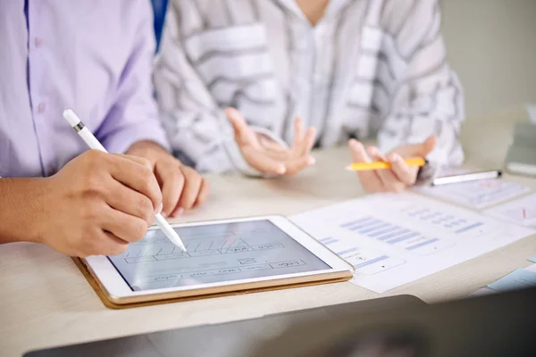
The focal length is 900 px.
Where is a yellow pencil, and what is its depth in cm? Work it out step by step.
Location: (382, 164)
Edges: (346, 168), (425, 161)
Size in the image = sqrt((425 - 346)**2 + (168 - 161)**2) = 79 px
True size ~ 9.0 cm
Depth = focal length * true size / size in the image = 900 * 9.0 / 79 = 102.5 cm
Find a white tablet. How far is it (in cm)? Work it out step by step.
Location: (216, 261)
Edges: (93, 272), (345, 261)
Size in the image = sqrt((345 - 93)**2 + (272 - 261)**2) = 252 px
True size ~ 22.1 cm
Depth = focal length * true size / size in the image = 900 * 22.1 / 252 = 78.9 cm
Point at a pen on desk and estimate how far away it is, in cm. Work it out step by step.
Location: (99, 146)
Edges: (65, 111), (185, 250)
Size in the image = sqrt((185 - 65)**2 + (250 - 111)**2) = 184 px
True size ~ 16.5 cm
Depth = focal length * true size / size in the image = 900 * 16.5 / 184 = 80.7 cm
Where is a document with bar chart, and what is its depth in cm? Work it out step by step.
Location: (404, 236)
Edges: (291, 218), (534, 232)
Size in the image = sqrt((534 - 291)**2 + (232 - 218)**2) = 243 px
True size ~ 23.8 cm
Depth = focal length * true size / size in the image = 900 * 23.8 / 243 = 88.1 cm
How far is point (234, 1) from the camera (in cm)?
123.6
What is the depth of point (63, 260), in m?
0.810
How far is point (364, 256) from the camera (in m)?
0.827
